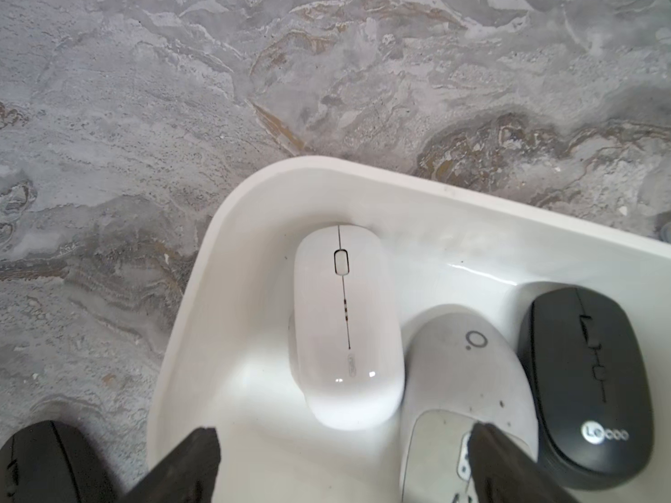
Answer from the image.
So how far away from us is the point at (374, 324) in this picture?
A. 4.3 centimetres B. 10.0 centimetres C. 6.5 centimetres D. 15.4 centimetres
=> D
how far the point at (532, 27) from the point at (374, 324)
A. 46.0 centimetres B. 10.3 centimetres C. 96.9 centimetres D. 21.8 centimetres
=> D
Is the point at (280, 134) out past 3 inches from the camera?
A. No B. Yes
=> B
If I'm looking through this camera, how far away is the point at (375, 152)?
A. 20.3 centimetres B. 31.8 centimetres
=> A
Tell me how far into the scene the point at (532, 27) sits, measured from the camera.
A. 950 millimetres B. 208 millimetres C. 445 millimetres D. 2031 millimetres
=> B
